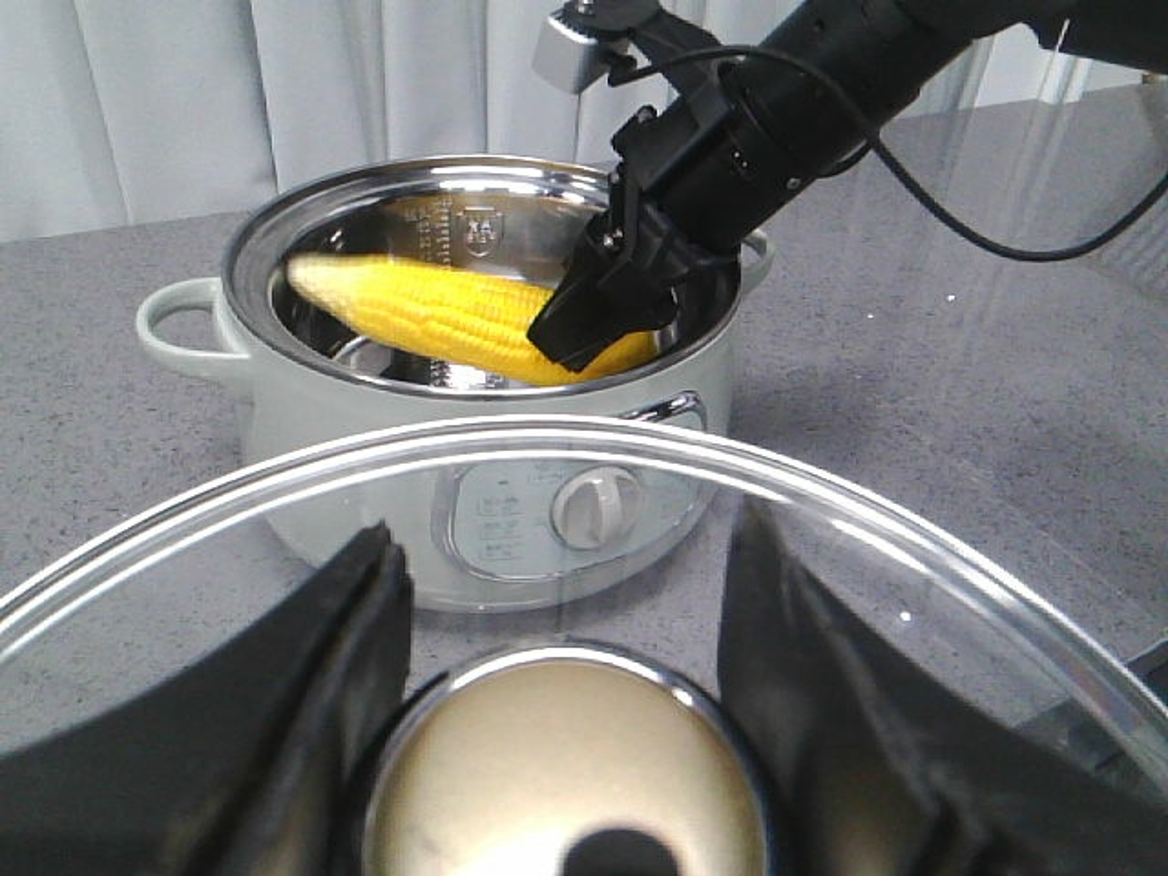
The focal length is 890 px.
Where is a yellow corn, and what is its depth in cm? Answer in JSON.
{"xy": [438, 312], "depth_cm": 41.4}
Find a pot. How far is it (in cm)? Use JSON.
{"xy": [276, 365], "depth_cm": 34.8}
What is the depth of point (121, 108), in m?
0.658
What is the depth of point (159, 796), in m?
0.062
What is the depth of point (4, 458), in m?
0.482
